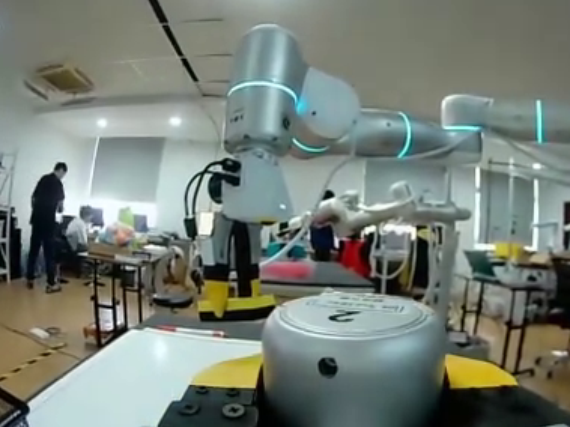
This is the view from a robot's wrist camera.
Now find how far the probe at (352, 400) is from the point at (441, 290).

~7.6 feet

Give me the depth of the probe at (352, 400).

~0.2 feet

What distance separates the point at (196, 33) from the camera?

~8.2 feet

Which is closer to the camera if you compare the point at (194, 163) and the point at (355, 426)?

The point at (355, 426)

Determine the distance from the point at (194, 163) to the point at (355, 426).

~16.6 feet

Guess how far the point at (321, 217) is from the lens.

~5.6 feet

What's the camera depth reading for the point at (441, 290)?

~6.7 feet

